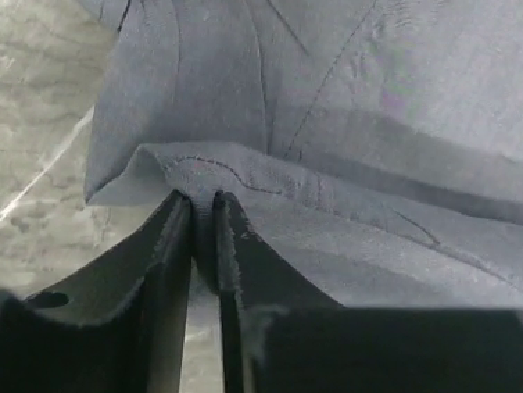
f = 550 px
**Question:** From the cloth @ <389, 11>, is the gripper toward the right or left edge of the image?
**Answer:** left

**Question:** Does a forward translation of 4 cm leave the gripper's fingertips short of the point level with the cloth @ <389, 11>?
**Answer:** yep

